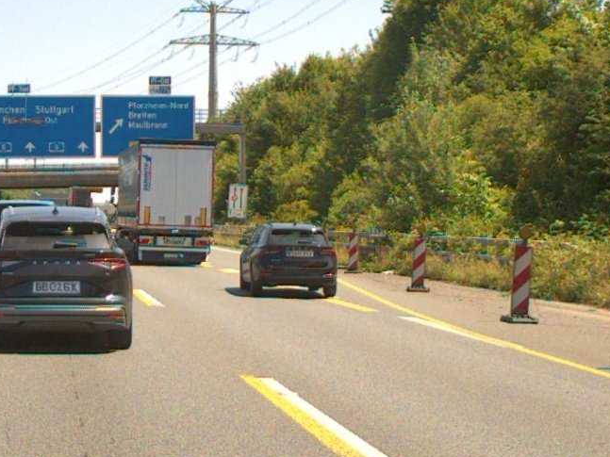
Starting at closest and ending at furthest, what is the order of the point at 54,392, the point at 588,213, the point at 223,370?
the point at 54,392 < the point at 223,370 < the point at 588,213

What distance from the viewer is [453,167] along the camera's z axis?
2038 inches

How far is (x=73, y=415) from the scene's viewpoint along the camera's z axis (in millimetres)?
11631

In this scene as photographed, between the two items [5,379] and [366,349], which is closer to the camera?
[5,379]

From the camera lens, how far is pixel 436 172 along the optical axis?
52.3 metres

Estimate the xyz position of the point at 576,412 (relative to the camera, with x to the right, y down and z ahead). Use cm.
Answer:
(222, 145, 1299)

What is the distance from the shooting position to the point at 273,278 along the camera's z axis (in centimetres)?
3041

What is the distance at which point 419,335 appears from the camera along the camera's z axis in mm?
21389

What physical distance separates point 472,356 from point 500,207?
2933 cm

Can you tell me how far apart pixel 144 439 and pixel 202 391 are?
10.2 feet

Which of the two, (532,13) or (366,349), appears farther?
(532,13)

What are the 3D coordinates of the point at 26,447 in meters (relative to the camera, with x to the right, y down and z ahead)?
(-1.83, 1.38, 9.92)

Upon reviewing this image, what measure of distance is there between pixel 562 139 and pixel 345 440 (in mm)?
35830

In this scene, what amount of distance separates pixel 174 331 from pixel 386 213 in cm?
3151

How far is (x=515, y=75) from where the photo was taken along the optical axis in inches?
2387

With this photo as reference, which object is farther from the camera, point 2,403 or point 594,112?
point 594,112

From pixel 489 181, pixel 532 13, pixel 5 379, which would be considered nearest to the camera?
pixel 5 379

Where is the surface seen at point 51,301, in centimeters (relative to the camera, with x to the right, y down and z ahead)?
(-273, 75, 1626)

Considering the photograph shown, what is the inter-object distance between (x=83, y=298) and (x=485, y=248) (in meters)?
26.3

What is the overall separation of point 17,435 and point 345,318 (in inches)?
549

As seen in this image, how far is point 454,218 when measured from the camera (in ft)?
156

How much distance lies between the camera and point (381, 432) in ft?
36.9

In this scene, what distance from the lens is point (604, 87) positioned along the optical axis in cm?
4421
